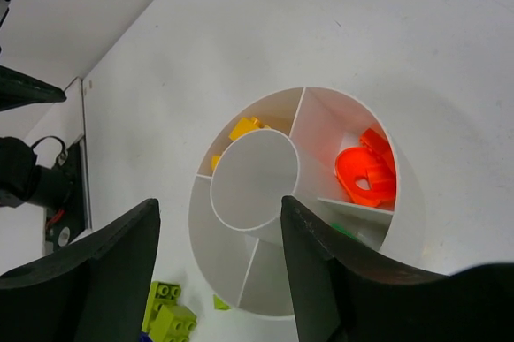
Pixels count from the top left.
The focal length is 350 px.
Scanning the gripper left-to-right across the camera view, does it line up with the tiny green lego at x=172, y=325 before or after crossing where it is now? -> before
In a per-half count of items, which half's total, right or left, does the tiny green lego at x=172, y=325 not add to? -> right
